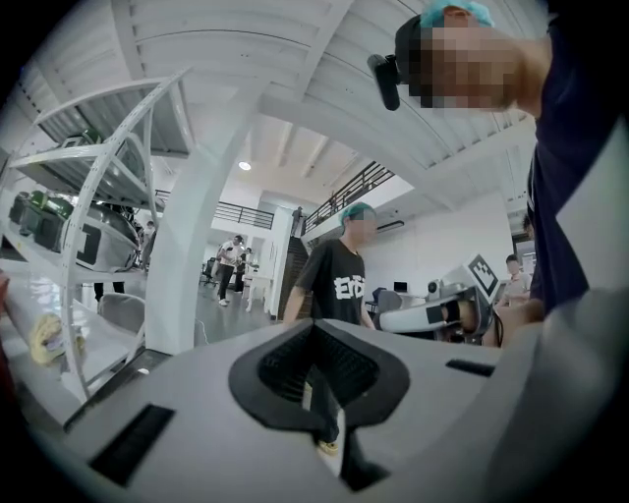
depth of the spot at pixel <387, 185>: 240cm.
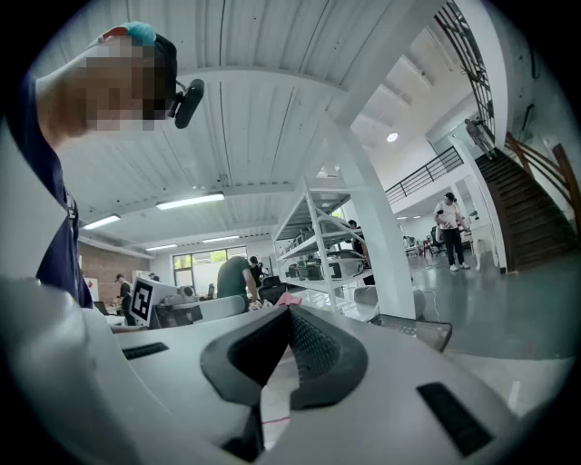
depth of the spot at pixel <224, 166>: 181cm.
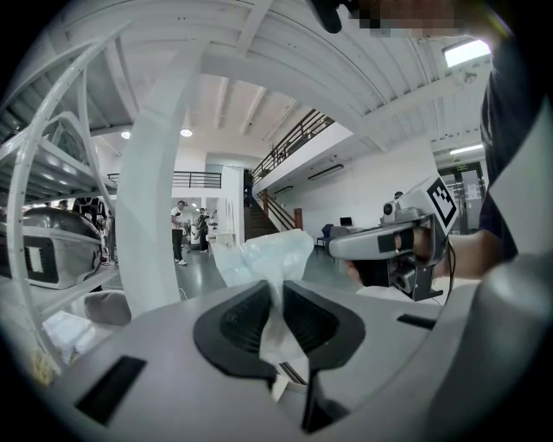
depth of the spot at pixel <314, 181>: 423cm.
